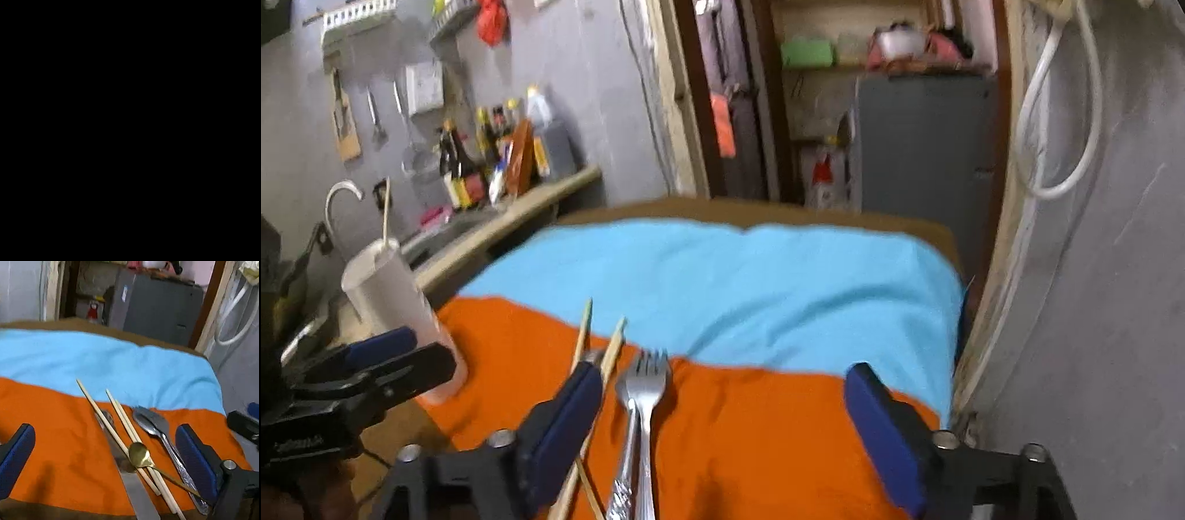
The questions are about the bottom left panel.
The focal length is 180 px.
What's the distance to the surface at column 216, row 291 from the camera position? (Unit: centimetres) 68.1 centimeters
What's the camera depth reading for the surface at column 129, row 431? (Unit: centimetres) 21.9 centimeters
I'd like to know the distance between the surface at column 134, row 443 and the surface at column 216, row 291. (Unit: centimetres) 80.8 centimeters
Tell me how far into the scene the surface at column 233, row 325 sits, measured from the camera. (Unit: centimetres) 72.6 centimeters
Guess how far the surface at column 222, row 452 is from the lens. (Unit: centimetres) 23.8 centimeters
How much farther from the viewer is the surface at column 113, row 270 than the surface at column 141, row 380? (Unit: centimetres) 126.5 centimeters
Is the gap between the camera and the surface at column 134, row 443 smaller than 46 centimeters? yep
